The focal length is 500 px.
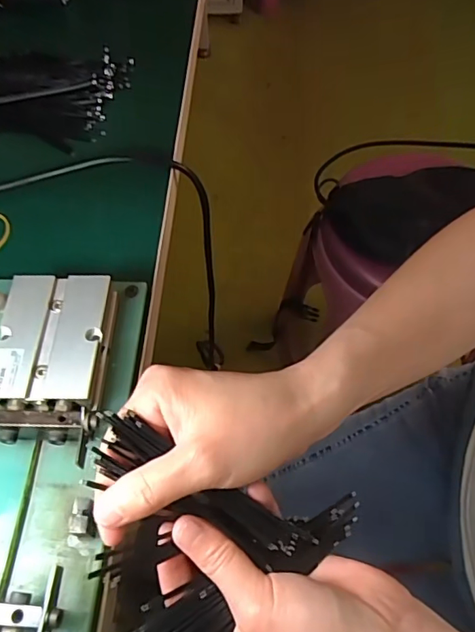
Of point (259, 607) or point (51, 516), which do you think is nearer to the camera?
point (259, 607)

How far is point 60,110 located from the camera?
0.396 m

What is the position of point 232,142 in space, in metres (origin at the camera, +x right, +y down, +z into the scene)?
(-0.013, -0.446, 1.348)

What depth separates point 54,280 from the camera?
278 mm

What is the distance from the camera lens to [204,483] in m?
0.206

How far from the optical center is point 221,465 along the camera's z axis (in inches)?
8.08

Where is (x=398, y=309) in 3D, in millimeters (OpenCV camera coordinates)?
(87, -2, 275)

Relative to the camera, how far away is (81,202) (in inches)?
13.67

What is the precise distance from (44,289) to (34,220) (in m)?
0.091

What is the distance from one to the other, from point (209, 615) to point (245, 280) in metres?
1.312

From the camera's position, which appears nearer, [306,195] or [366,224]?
[366,224]

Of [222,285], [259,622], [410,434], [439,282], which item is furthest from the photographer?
[222,285]

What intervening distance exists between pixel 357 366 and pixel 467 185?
532 mm

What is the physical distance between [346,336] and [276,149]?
1.271 m

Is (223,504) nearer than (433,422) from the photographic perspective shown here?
Yes

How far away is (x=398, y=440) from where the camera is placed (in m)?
0.431

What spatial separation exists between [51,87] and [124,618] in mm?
377

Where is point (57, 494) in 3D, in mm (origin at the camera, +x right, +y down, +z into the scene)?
(-86, 86, 233)

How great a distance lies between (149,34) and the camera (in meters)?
0.638

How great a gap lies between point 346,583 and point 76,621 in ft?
0.388

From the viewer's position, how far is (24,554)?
0.714ft

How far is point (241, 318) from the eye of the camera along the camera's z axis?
1.124 metres

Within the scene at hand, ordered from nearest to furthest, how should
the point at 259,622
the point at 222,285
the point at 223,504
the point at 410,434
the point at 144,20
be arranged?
the point at 259,622 < the point at 223,504 < the point at 410,434 < the point at 144,20 < the point at 222,285
